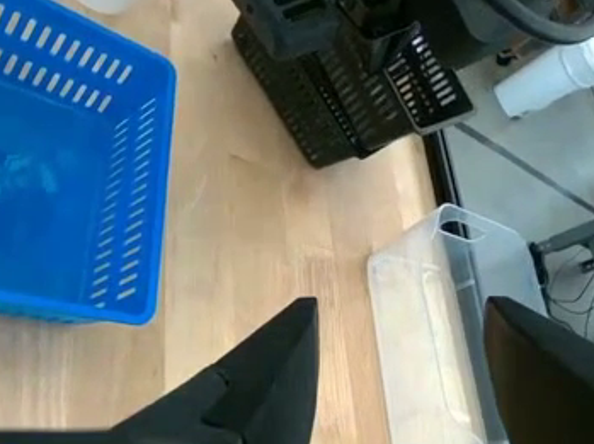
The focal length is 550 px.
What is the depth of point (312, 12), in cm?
25.8
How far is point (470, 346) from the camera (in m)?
0.495
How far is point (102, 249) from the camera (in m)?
0.276
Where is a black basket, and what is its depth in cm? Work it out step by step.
Location: (351, 109)
Edge pixels: (265, 91), (468, 111)
Span in pixels = √((468 − 265)² + (111 − 91)²) = 204 px
True span ≈ 15.6 cm
Distance from the camera = focal length × true span ÷ span in pixels = 550 × 15.6 ÷ 204 = 42.1 cm
